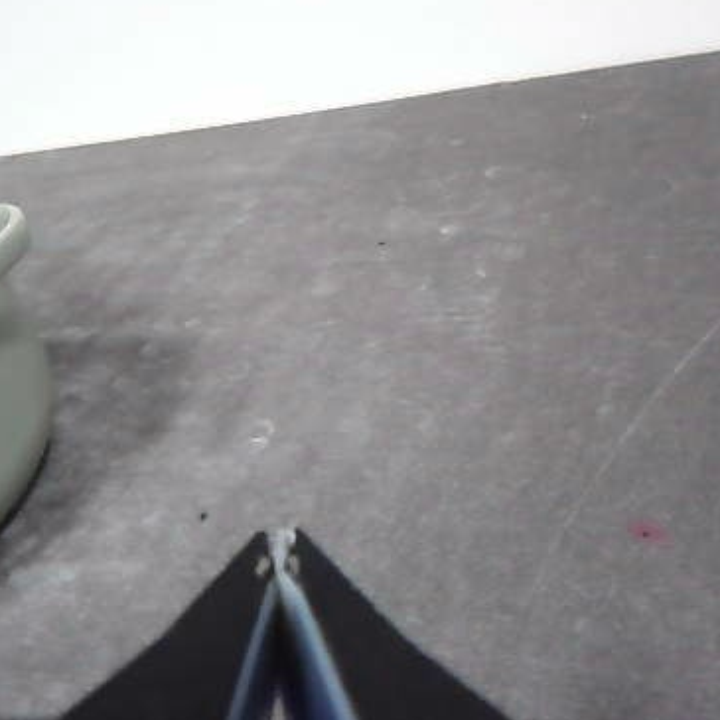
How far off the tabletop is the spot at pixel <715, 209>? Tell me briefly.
Its height is 0.0 in.
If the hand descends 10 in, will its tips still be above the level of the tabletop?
No
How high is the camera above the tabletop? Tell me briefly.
It's 8.6 in up.
